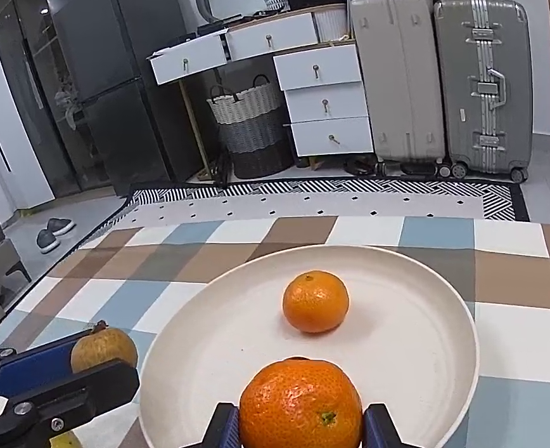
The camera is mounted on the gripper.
Q: What's the distance from my viewpoint to the orange near (301,421)? [centimetres]
A: Depth: 9.8 cm.
Q: For this image, determine the depth of the spot at (80,192). [centimetres]
A: About 260.4 cm from the camera.
Q: Quick one: depth of the spot at (90,396)? [centimetres]
A: Close to 12.3 cm.
Q: Is the distance from the camera to the spot at (483,196) smaller than the distance from the camera to the spot at (73,309)?
A: no
Q: Along the viewing direction, how far away is the spot at (7,85)? [centimetres]
A: Around 228.8 cm.
